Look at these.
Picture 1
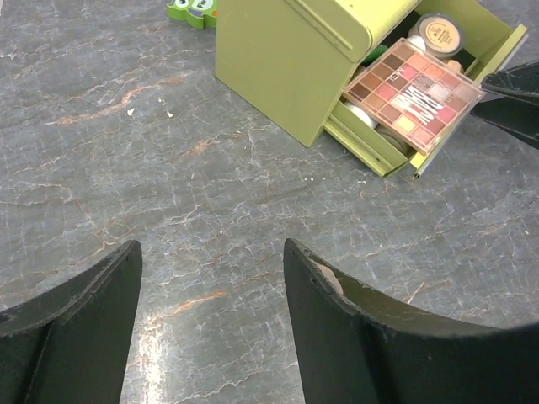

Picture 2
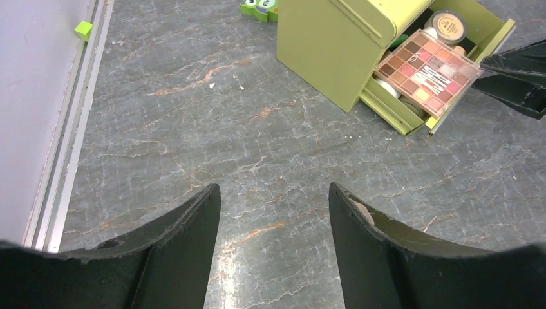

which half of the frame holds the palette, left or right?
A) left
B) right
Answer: B
